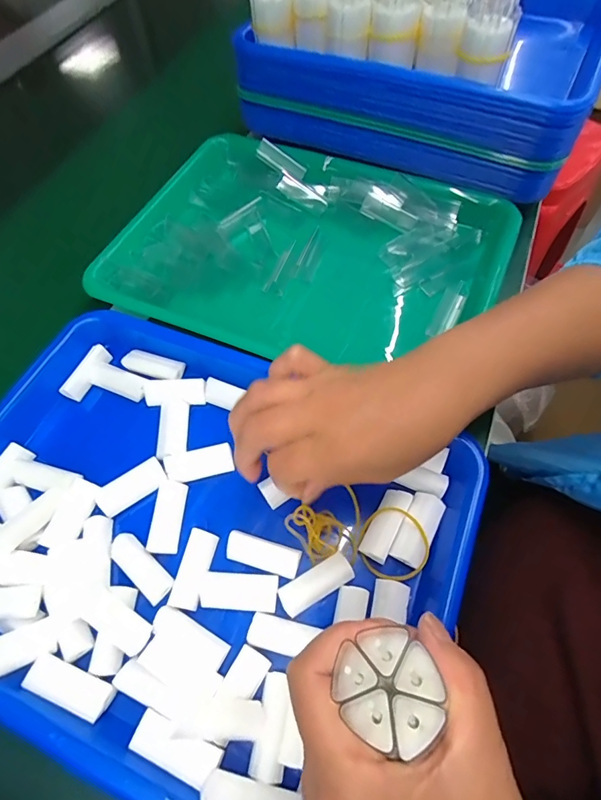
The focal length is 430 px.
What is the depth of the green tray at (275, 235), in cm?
39.5
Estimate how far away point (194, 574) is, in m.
0.26
